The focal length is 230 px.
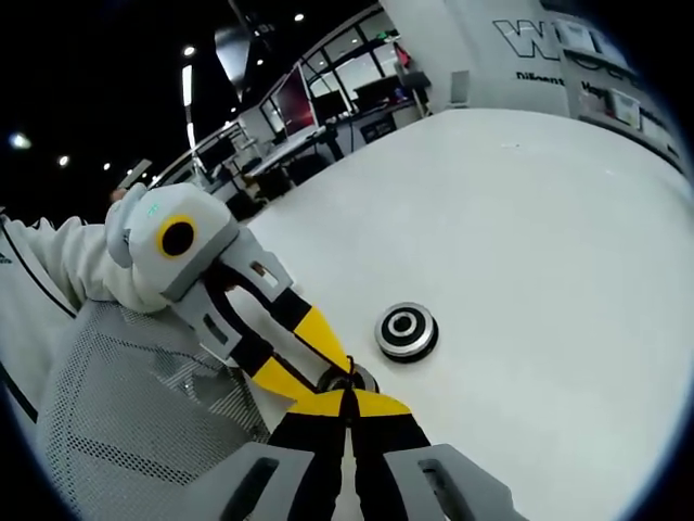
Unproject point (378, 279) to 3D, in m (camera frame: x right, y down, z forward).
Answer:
(0.027, 0.005, 0.216)

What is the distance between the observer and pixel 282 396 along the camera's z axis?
0.554 feet

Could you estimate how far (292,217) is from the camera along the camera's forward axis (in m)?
0.421

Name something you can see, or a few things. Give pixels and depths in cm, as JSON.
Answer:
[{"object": "wheel", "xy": [358, 378], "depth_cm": 13.6}]

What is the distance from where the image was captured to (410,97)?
5.190 feet

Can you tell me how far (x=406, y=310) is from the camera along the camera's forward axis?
0.525 feet

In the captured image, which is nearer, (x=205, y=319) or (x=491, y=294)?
(x=205, y=319)

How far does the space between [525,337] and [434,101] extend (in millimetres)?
2224

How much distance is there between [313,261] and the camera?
28.3 cm

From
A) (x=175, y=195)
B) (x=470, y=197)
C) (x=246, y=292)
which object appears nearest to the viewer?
(x=175, y=195)

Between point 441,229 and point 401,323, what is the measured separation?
12.6cm

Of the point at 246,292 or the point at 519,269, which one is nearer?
the point at 519,269

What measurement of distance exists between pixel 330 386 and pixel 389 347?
48 mm

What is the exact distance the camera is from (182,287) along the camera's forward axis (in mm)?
126

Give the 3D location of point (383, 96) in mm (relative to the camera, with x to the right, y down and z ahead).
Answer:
(329, -1792, 1784)

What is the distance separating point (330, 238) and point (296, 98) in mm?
552

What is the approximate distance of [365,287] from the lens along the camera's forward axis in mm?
218

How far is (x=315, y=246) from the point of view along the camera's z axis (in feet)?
1.006
